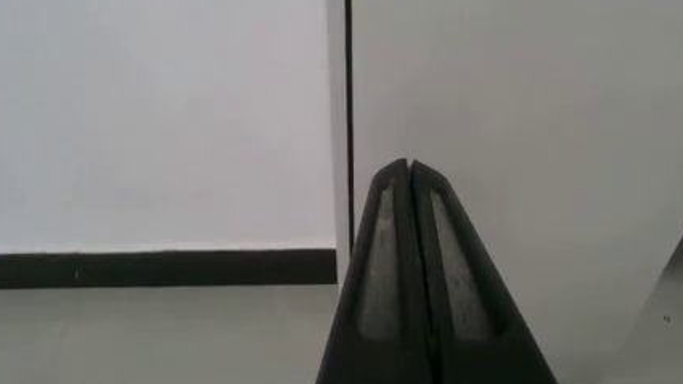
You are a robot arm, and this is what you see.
Input: Please estimate how far the point at x=368, y=71 lies from the point at x=185, y=49. (in cm) Digits only.
Output: 35.9
Input: Give me the range from the camera to the point at x=60, y=161. (in cm) Digits only.
Output: 64.3
Input: depth from camera for the point at x=597, y=5
(in cm) Digits only.
Output: 23.5
Input: What's farther from the viewpoint: the point at x=253, y=151 or the point at x=368, y=71?
Output: point at x=253, y=151
Input: If you stretched a string from the point at x=277, y=145 straight to the point at x=60, y=161, how long would it be (cm)? Digits only.
Output: 26.1
Input: I'm wondering how far the point at x=597, y=5 is from the point at x=192, y=182. (in cm) Digits only.
Output: 52.7
